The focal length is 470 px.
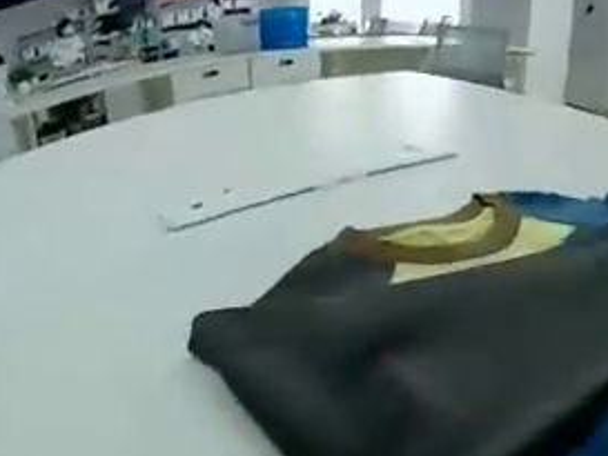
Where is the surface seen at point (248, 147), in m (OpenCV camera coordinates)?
(-0.067, -0.095, 0.546)

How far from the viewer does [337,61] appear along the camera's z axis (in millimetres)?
2783

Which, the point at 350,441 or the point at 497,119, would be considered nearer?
the point at 350,441

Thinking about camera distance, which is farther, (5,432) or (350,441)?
(5,432)

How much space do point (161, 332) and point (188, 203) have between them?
0.594 ft

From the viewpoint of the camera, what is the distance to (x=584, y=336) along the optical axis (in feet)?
0.597

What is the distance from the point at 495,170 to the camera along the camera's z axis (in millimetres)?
427

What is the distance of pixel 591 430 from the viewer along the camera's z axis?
5.39 inches

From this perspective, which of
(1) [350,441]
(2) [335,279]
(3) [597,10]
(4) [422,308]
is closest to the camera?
(1) [350,441]

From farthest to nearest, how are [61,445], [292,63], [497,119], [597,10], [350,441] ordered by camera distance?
[597,10] → [292,63] → [497,119] → [61,445] → [350,441]

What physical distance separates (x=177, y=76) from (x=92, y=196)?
1909 millimetres

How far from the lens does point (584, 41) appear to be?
4.033 meters

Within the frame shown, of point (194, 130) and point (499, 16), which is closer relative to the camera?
point (194, 130)

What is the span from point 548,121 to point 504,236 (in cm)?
44.4

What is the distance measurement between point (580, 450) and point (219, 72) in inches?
93.46

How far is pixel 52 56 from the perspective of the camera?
5.122 meters

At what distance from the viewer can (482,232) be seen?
29.5 centimetres

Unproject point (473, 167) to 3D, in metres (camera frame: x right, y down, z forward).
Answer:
(0.159, -0.062, 0.431)

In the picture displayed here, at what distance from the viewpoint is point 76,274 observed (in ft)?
1.023

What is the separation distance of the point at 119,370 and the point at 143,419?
1.57 inches

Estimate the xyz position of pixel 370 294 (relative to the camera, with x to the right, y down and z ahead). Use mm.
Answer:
(34, 34, 234)

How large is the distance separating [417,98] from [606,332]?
0.650 meters

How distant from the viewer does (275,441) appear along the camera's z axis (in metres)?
0.162
